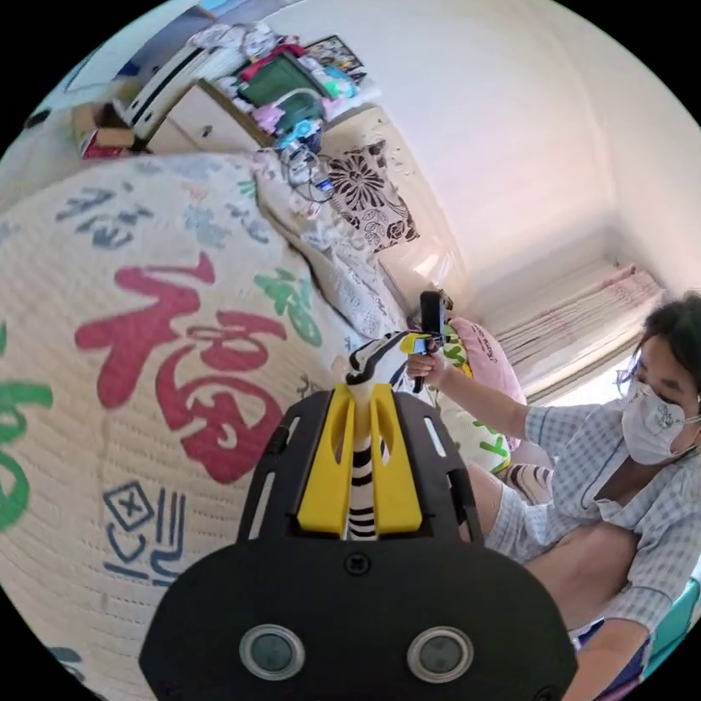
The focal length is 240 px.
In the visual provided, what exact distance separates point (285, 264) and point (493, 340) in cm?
157.6

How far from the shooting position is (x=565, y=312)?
156.7 cm

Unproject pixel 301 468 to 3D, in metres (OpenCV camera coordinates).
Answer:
(-0.017, 0.040, 0.073)

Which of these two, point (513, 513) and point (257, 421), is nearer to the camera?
point (257, 421)

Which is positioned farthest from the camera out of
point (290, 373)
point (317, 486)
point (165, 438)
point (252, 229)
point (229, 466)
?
point (252, 229)

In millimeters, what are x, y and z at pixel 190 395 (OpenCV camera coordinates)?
(-138, 35, 175)

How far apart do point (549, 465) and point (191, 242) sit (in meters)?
1.838

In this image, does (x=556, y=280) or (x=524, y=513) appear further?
(x=556, y=280)

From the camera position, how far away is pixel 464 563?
3.7cm

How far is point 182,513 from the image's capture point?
0.115 meters

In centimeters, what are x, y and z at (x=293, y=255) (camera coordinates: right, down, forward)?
(-12.9, -21.5, 50.8)

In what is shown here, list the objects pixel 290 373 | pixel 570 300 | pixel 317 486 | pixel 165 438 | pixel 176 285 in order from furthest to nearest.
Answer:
1. pixel 570 300
2. pixel 290 373
3. pixel 176 285
4. pixel 165 438
5. pixel 317 486

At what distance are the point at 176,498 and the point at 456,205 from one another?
206.2 cm

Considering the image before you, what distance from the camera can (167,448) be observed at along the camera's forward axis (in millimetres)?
135

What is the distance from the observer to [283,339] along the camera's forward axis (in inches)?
12.93

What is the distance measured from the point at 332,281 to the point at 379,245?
0.962 metres

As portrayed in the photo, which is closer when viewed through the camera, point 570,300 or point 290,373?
point 290,373

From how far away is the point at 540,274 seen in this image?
5.966 ft

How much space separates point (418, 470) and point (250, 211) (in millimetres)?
564

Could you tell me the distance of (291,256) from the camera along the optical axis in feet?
1.639

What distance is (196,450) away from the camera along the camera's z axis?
0.154m

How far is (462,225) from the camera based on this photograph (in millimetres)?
1623

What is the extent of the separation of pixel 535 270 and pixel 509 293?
354 millimetres
